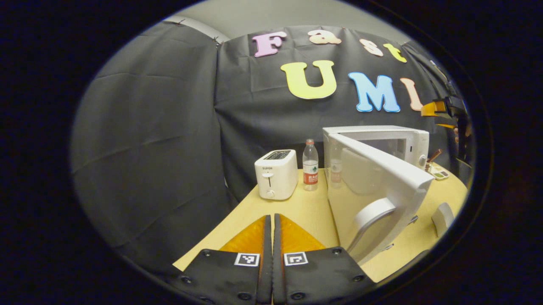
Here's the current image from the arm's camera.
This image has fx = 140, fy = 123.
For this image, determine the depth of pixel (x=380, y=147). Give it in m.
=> In this image, the depth of pixel (x=380, y=147) is roughly 0.343 meters.
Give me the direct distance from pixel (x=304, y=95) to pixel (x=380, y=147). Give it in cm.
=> Measured point to point, pixel (x=304, y=95) and pixel (x=380, y=147) are 55.6 centimeters apart.
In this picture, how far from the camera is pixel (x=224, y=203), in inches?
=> The range from the camera to pixel (x=224, y=203) is 33.5 inches.
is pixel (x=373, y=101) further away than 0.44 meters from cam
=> Yes.
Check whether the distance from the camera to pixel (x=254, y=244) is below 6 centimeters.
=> No.
